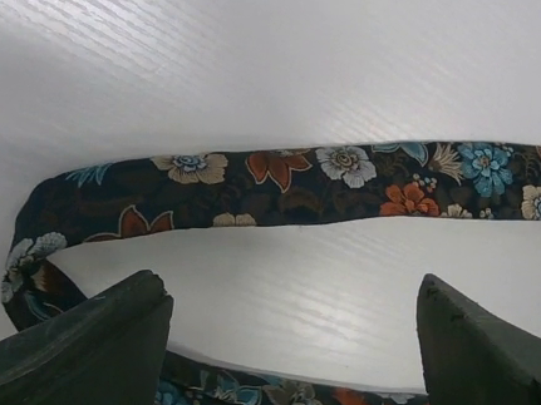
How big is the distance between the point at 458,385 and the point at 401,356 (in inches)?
6.81

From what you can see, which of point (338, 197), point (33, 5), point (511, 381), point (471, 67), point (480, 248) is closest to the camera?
point (511, 381)

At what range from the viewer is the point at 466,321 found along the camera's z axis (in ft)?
0.33

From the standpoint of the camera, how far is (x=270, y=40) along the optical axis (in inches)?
7.87

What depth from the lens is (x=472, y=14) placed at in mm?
234

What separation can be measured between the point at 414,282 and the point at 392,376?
5.1 centimetres

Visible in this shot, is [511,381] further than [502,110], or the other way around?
[502,110]

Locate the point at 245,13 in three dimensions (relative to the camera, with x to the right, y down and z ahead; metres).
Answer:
(-0.008, -0.066, 0.194)

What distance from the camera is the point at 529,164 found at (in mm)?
263

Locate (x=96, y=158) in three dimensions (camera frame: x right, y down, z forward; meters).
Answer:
(-0.058, -0.014, 0.185)

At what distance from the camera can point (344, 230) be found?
0.23 m

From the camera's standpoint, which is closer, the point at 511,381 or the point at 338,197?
the point at 511,381

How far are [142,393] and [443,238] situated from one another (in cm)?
17.7

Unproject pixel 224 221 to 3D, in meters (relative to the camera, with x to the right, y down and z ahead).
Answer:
(-0.016, 0.007, 0.198)

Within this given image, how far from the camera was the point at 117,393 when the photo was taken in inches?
4.38

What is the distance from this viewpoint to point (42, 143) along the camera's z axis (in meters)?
0.18

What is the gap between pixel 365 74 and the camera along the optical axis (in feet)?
0.72

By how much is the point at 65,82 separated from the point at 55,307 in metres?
0.07

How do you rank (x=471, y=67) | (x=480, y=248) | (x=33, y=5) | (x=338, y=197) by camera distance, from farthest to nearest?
(x=480, y=248) → (x=471, y=67) → (x=338, y=197) → (x=33, y=5)

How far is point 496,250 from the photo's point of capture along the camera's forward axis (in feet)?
0.91

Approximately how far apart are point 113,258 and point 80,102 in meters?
0.06

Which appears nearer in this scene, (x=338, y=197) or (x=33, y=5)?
(x=33, y=5)
